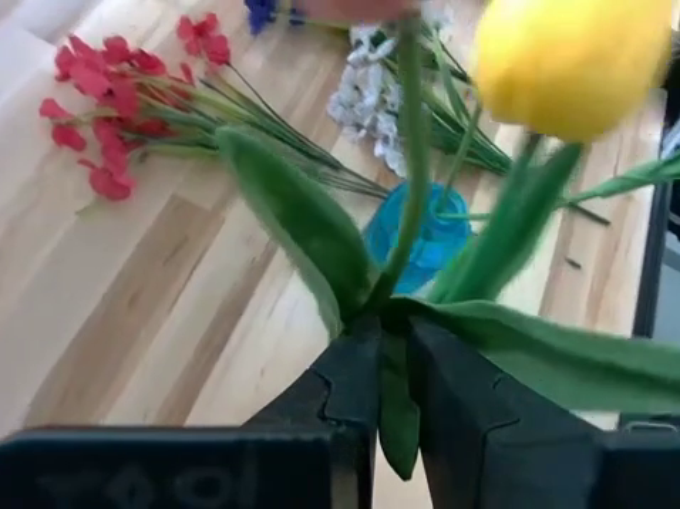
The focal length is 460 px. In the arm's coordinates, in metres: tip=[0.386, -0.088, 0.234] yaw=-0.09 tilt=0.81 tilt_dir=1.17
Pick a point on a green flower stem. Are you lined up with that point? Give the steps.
Green flower stem: pixel (458, 162)
Going straight down, the gripper lands at: (270, 415)
Error right in the image ≈ 0.146 m
Error up in the image ≈ 0.212 m
Image right, in the arm's axes = (cos(yaw), sin(yaw)) = (cos(-0.09), sin(-0.09)) = (0.996, -0.090)
Image up, in the arm's axes = (-sin(yaw), cos(yaw)) = (0.090, 0.996)
Move = error right · image right + error up · image up = 0.146 · (0.996, -0.090) + 0.212 · (0.090, 0.996) = (0.164, 0.198) m
New position = tip + move = (0.386, -0.088) + (0.164, 0.198) = (0.550, 0.110) m
Distance to move = √(0.164² + 0.198²) = 0.257 m
Lined up (within 0.02 m)? 0.257 ≥ 0.02, so no
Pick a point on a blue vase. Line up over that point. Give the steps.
Blue vase: pixel (445, 232)
Going straight down, the gripper lands at: (270, 415)
Error right in the image ≈ 0.089 m
Error up in the image ≈ 0.104 m
Image right, in the arm's axes = (cos(yaw), sin(yaw)) = (cos(-0.09), sin(-0.09)) = (0.996, -0.090)
Image up, in the arm's axes = (-sin(yaw), cos(yaw)) = (0.090, 0.996)
Move = error right · image right + error up · image up = 0.089 · (0.996, -0.090) + 0.104 · (0.090, 0.996) = (0.098, 0.096) m
New position = tip + move = (0.386, -0.088) + (0.098, 0.096) = (0.484, 0.008) m
Distance to move = √(0.098² + 0.096²) = 0.137 m
Lined up to begin with (within 0.02 m)? 0.137 ≥ 0.02, so no
